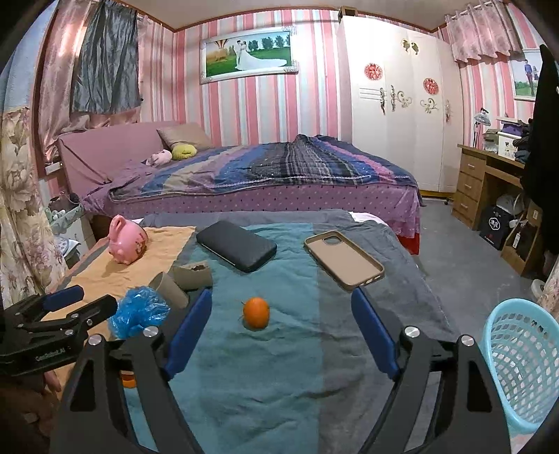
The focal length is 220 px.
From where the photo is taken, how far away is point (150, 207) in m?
0.967

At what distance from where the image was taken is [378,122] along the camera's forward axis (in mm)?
1863

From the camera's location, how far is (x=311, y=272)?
1.029 feet

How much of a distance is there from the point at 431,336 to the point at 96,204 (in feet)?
5.282

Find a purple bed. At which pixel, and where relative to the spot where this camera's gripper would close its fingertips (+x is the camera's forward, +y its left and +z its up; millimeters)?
(262, 175), offset (815, 81, 279)

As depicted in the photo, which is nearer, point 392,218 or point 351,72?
point 392,218

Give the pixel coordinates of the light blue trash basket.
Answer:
(524, 363)

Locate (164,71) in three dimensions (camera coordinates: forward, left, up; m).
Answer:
(2.005, 1.563, 2.142)

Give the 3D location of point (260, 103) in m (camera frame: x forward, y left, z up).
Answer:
(2.412, 0.250, 1.612)

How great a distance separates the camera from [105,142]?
128.7 cm

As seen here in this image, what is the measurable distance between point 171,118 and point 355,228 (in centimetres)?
305.3

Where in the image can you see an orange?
[256,312]

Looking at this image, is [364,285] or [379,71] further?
[379,71]

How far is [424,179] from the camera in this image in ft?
6.681

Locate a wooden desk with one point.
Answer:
[489, 185]

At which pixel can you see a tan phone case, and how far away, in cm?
(344, 260), 32.7 cm

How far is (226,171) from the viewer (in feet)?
3.349

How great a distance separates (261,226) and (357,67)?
2201 millimetres

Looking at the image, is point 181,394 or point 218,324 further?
point 218,324

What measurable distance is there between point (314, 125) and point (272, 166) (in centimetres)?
187.0

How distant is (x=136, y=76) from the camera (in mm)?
1377

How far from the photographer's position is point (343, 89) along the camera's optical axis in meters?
2.235
